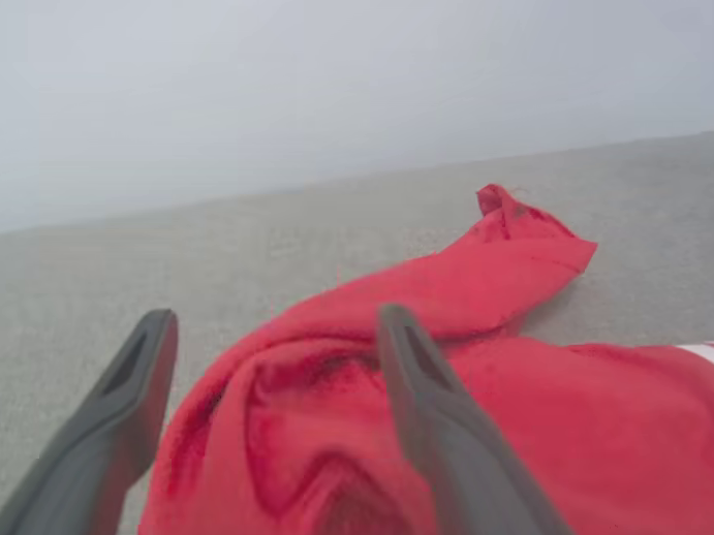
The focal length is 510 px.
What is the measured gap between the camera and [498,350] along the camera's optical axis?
0.724 ft

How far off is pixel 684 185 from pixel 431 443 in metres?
0.417

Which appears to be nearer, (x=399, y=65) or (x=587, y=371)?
(x=587, y=371)

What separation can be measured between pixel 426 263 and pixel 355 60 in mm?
383

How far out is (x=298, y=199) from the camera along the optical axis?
0.417m

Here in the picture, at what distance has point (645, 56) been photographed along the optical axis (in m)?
0.656

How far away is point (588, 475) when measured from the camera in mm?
181

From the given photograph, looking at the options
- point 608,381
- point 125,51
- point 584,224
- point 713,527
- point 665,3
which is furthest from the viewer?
point 665,3

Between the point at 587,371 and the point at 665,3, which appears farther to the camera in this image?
the point at 665,3

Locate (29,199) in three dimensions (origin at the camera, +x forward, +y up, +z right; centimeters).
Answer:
(55.8, 8.1, -38.6)

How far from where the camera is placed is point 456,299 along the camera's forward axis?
241 mm

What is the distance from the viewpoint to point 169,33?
0.506 m

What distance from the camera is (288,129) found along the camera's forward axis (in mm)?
591

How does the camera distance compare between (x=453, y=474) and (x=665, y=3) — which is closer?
(x=453, y=474)

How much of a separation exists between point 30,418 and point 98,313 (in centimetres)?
8.1

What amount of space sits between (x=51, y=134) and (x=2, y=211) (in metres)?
0.119

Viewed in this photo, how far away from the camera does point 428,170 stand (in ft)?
1.532

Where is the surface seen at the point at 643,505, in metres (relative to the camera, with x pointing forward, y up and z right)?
(0.173, -0.079, 0.095)

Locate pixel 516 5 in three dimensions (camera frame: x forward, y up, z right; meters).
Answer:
(0.581, 0.288, 0.173)

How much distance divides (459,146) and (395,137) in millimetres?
86

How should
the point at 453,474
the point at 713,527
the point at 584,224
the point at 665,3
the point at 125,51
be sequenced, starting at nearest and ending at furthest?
the point at 453,474
the point at 713,527
the point at 584,224
the point at 125,51
the point at 665,3

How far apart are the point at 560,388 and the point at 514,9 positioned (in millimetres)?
514

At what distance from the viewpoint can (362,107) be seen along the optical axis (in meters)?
0.600
